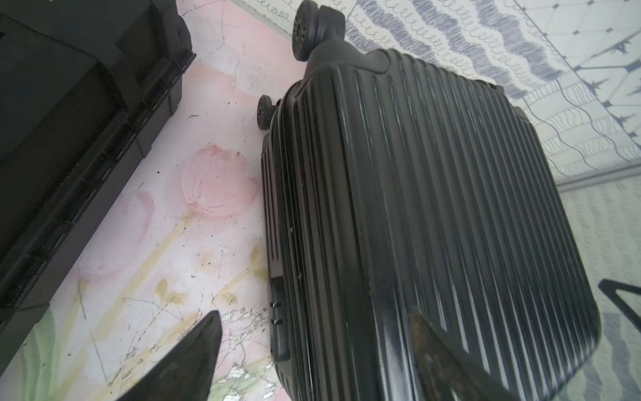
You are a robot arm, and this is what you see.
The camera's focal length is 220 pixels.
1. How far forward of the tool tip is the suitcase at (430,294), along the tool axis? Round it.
4 centimetres
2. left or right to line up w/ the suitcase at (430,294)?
right
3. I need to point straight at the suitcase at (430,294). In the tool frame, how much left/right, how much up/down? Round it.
8 centimetres to the right, 4 centimetres down
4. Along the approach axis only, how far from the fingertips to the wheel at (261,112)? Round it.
32 centimetres
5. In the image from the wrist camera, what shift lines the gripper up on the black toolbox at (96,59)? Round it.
16 centimetres to the left, 10 centimetres up
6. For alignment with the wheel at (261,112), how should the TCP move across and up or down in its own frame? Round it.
9 centimetres to the left, 4 centimetres up
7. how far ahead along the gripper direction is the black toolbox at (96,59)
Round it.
12 centimetres
